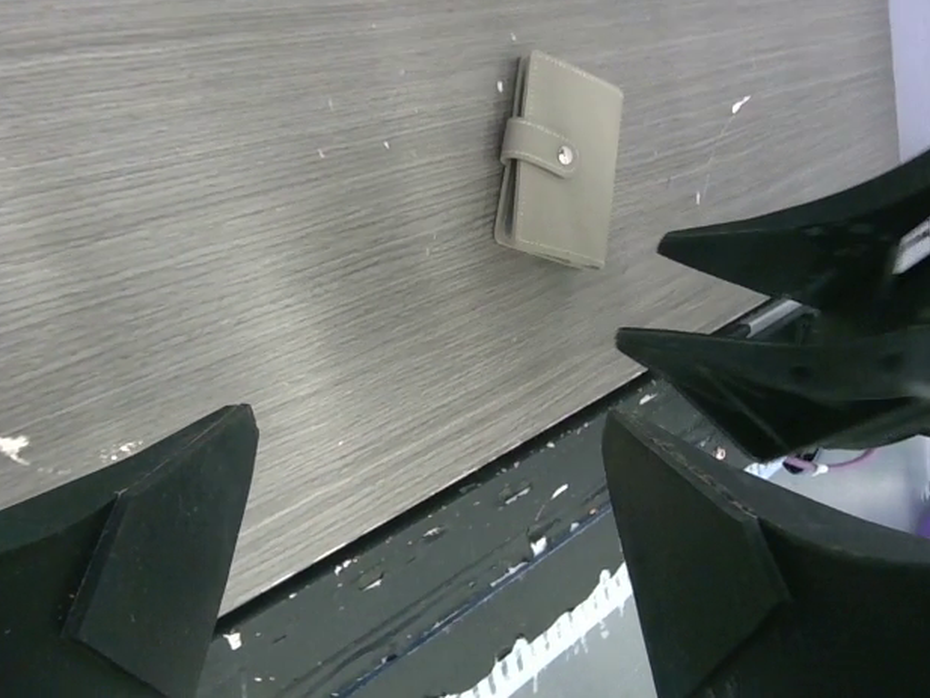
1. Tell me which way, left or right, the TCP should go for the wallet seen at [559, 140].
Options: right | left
right
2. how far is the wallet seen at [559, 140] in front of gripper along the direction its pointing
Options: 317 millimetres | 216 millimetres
216 millimetres
